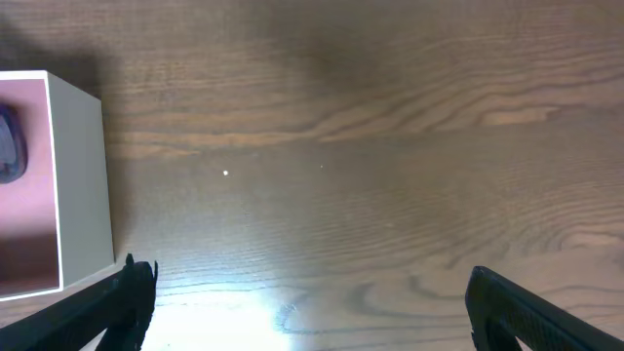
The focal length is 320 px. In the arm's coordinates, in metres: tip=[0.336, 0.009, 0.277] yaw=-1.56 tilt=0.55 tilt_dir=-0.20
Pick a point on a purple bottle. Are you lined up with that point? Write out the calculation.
Purple bottle: at (16, 147)
Spot straight below the gripper: (279, 228)
Offset right in the picture ≈ -0.283 m
Offset up in the picture ≈ 0.084 m
Picture right, in the arm's axes = (cos(yaw), sin(yaw)) = (cos(-1.56), sin(-1.56)) = (0.011, -1.000)
Picture up, in the arm's axes = (-sin(yaw), cos(yaw)) = (1.000, 0.011)
Move = offset right × picture right + offset up × picture up = -0.283 × (0.011, -1.000) + 0.084 × (1.000, 0.011) = (0.081, 0.284) m
Target = tip + move = (0.336, 0.009) + (0.081, 0.284) = (0.417, 0.293) m
Length of the move = √(0.081² + 0.284²) = 0.295 m
Lined up (within 0.02 m)? 0.295 ≥ 0.02, so no
